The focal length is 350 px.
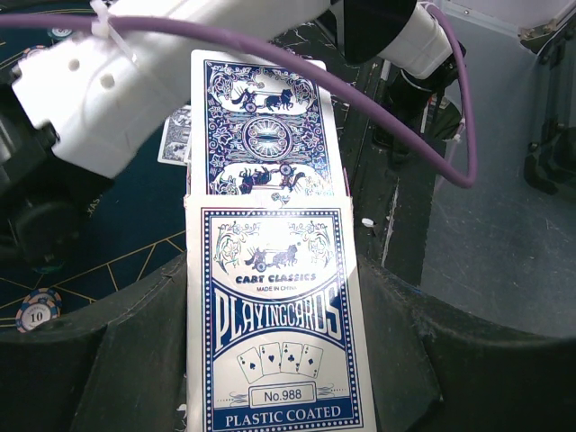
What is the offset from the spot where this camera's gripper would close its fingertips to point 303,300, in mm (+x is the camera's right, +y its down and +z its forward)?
(10, 12, -20)

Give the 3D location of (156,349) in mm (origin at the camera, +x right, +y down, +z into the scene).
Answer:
(-34, 36, 96)

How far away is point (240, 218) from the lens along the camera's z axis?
0.14 m

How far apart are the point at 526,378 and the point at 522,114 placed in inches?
27.95

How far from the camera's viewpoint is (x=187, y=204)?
13.2cm

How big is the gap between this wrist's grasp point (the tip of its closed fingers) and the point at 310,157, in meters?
0.05

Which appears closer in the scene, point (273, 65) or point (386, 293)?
point (386, 293)

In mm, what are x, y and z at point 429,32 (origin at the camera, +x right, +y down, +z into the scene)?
(151, -190, 356)

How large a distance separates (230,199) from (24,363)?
0.09 m

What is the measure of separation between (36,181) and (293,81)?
15.5cm

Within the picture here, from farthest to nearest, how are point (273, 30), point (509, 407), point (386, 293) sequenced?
point (273, 30) → point (386, 293) → point (509, 407)

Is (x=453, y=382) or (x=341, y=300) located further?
(x=341, y=300)

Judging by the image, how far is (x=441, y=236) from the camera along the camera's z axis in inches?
19.49

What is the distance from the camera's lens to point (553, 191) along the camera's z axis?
54.0 cm

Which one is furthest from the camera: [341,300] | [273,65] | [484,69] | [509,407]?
[484,69]

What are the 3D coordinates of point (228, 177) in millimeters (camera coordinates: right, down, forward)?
(-21, -16, 140)

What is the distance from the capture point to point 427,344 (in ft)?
0.24

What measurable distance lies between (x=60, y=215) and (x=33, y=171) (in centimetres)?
3.5

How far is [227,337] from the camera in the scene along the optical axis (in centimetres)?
12.2

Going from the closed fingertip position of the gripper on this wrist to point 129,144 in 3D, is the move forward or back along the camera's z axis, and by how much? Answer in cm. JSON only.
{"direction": "forward", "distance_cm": 7.0}

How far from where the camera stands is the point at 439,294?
46.3 cm

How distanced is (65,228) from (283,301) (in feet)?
0.58

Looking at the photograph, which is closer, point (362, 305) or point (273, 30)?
point (362, 305)

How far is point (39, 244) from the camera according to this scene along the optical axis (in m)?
0.23

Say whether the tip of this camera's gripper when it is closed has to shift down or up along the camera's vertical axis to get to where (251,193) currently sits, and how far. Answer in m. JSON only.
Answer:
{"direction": "up", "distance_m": 0.028}

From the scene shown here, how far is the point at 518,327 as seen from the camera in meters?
0.46
